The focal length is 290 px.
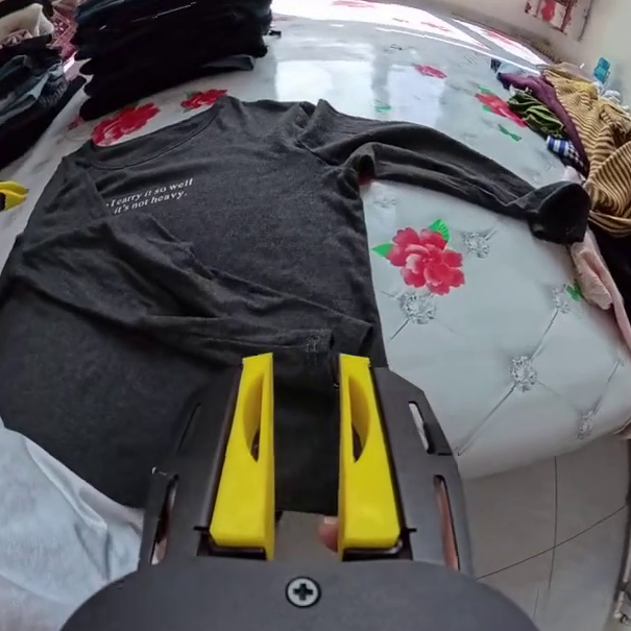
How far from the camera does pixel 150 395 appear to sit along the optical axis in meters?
0.228

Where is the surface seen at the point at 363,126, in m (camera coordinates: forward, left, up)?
(0.404, -0.076, 0.290)

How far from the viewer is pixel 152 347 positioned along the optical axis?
0.818 ft

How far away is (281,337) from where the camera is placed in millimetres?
252

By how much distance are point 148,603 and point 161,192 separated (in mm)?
421

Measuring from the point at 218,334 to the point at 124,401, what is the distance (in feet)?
0.363

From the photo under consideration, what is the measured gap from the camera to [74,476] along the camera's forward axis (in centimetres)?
19.2

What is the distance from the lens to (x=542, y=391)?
247 millimetres

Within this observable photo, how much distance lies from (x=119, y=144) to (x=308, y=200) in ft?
1.266

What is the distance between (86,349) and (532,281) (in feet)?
1.676

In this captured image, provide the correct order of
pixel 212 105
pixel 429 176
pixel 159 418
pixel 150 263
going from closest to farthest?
pixel 159 418, pixel 150 263, pixel 429 176, pixel 212 105

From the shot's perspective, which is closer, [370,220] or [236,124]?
[370,220]

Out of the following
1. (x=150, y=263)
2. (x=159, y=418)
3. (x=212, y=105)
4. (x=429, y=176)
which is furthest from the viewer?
(x=212, y=105)

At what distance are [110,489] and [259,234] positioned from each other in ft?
0.993

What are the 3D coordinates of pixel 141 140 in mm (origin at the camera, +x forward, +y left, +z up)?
(406, 285, 313)

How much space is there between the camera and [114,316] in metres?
0.258

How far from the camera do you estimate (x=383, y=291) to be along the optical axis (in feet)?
0.939

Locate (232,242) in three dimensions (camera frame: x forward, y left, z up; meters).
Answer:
(0.306, 0.088, 0.080)

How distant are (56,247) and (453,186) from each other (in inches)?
20.96

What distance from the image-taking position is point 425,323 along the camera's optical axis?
272 millimetres

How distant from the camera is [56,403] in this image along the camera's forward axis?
0.222 m

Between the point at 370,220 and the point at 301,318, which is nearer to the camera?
the point at 301,318

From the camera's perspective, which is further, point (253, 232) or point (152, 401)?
point (253, 232)
